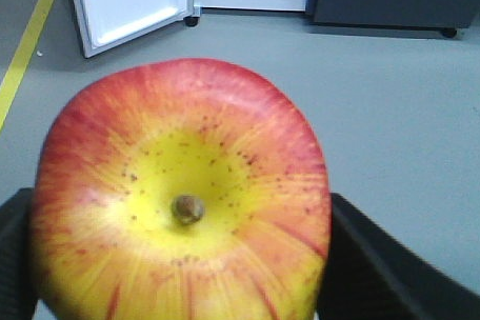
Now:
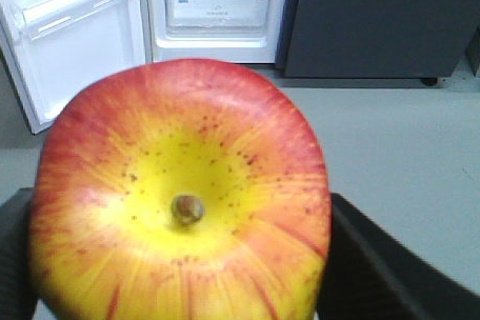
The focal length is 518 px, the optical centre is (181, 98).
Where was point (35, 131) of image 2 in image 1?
[88, 55]
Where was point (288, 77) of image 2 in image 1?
[317, 24]
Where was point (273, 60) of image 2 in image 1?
[303, 8]
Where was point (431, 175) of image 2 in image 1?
[443, 110]
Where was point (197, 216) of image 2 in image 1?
moved
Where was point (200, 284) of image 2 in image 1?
moved
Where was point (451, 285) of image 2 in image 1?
on the gripper
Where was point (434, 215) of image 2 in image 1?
[443, 142]
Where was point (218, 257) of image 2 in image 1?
moved
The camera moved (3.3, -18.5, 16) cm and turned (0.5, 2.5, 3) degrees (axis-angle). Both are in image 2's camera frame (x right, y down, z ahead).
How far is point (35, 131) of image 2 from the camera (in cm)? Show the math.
Same point in image 1: (88, 55)
Lens distortion: small
With the camera's turn undone = (88, 55) rotated by (-0.5, -2.5, -3) degrees = (63, 65)
Parallax in y = 65 − 131 = -66 px
Pixels from centre = 65 − 98 = -33 px
Depth = (focal length × move down − pixels from centre × move ahead) ÷ parallax = (518 × (-18.5) − (-33) × 16) ÷ (-66) = (-9583 − (-528)) ÷ (-66) = -9055 ÷ (-66) = 137.2 cm
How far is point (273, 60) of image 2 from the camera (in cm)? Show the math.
Same point in image 1: (303, 8)
Lens distortion: small
With the camera's turn undone = (303, 8) rotated by (-0.5, -2.5, -3) degrees = (275, 8)
Parallax in y = 8 − 60 = -52 px
Pixels from centre = 8 − 98 = -90 px
Depth = (focal length × move down − pixels from centre × move ahead) ÷ parallax = (518 × (-18.5) − (-90) × 16) ÷ (-52) = (-9583 − (-1440)) ÷ (-52) = -8143 ÷ (-52) = 156.6 cm
